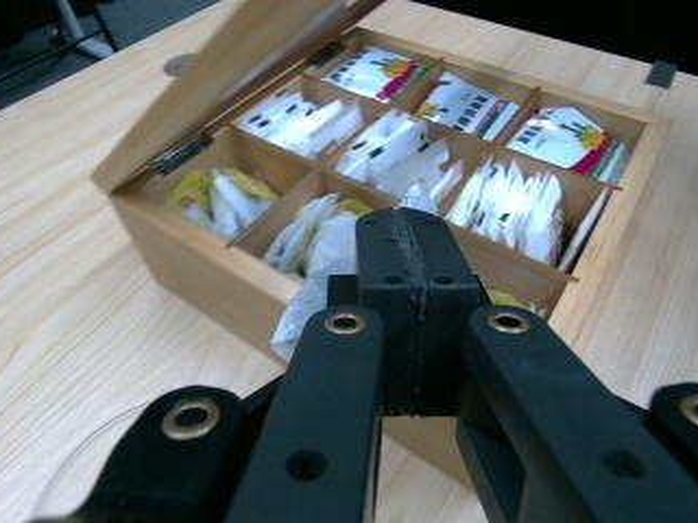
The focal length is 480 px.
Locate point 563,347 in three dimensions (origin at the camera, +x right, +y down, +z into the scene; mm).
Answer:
(33, 13, 72)

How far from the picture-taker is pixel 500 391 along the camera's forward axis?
66mm

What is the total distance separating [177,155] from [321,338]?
0.226 meters

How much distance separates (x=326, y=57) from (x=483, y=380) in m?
0.307

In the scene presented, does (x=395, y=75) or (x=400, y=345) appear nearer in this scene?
(x=400, y=345)

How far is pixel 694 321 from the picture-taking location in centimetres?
27.0

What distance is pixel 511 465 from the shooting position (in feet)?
0.247

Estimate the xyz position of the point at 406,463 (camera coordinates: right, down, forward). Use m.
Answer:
(0.028, 0.098, 0.227)

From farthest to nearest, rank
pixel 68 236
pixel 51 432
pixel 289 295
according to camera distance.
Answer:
1. pixel 68 236
2. pixel 51 432
3. pixel 289 295

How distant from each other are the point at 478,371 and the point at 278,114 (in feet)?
0.872

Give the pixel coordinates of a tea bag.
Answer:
(323, 284)

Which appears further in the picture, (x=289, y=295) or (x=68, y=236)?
(x=68, y=236)

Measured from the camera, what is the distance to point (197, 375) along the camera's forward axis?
0.262 metres

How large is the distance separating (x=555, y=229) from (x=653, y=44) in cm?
46.0

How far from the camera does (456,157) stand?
275mm

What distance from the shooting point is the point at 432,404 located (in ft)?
0.294

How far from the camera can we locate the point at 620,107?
283 mm

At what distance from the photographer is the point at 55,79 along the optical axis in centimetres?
184.2
